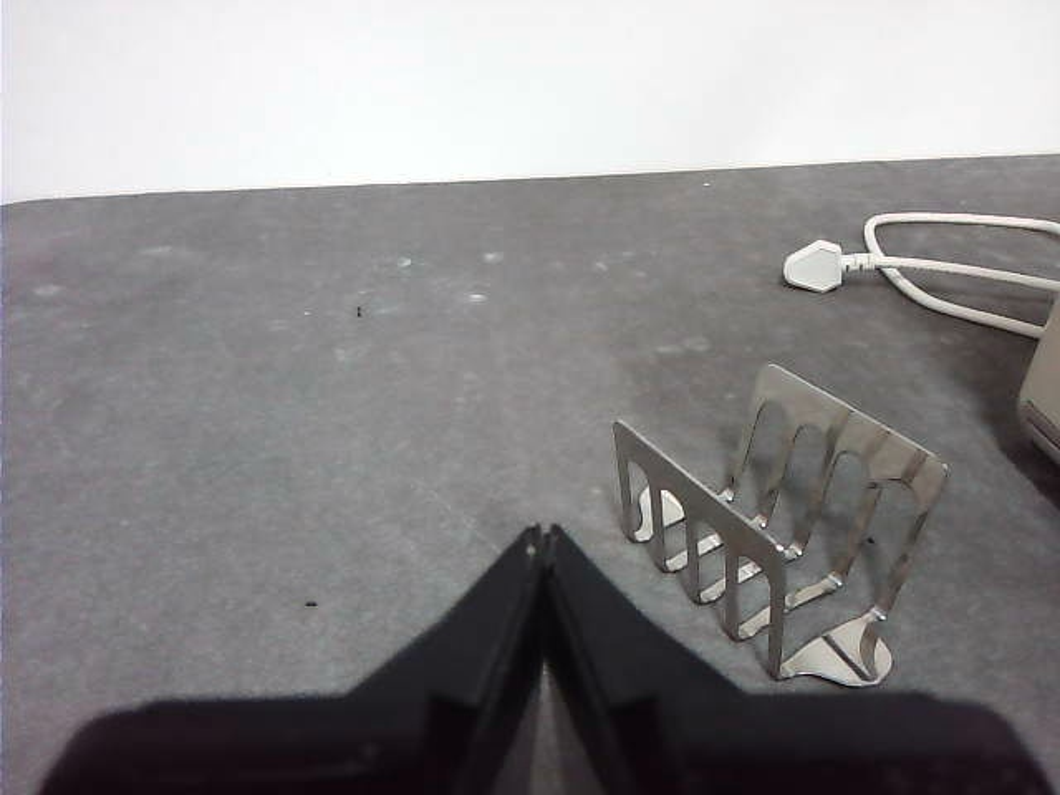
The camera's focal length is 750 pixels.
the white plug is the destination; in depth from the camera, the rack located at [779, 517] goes farther
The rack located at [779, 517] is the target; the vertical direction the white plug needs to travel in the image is down.
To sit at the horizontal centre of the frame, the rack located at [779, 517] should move left.
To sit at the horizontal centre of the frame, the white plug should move left.
